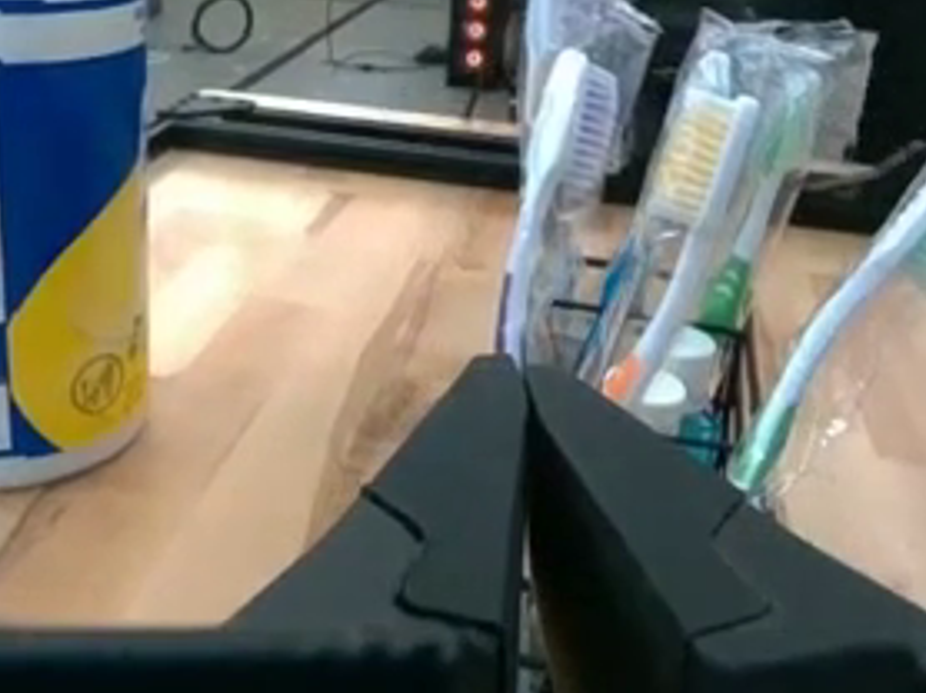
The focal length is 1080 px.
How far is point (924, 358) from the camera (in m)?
0.553
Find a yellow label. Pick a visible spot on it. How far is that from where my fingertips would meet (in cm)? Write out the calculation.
Where the fingertips would meet: pixel (522, 407), depth ≈ 11.0 cm
Yellow label: pixel (74, 328), depth ≈ 39.0 cm
Ahead = object depth − fingertip depth = 39.0 − 11.0 = 28.0 cm
Right of the fingertips ≈ -13.6 cm
Down from the fingertips ≈ 2.0 cm
Distance = √(ahead² + right² + down²) = √(28.0² + (-13.6)² + 2.0²) = 31.2 cm
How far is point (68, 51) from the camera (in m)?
0.355
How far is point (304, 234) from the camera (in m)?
0.654
